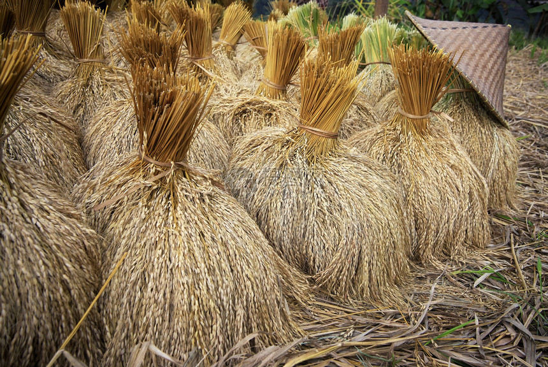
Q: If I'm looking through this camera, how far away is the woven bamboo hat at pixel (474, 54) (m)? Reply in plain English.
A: In camera coordinates, the woven bamboo hat at pixel (474, 54) has a depth of 1.198 metres.
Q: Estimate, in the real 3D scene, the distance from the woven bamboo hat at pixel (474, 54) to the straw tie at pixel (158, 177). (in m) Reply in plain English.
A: The real-world distance between the woven bamboo hat at pixel (474, 54) and the straw tie at pixel (158, 177) is approximately 0.812 metres.
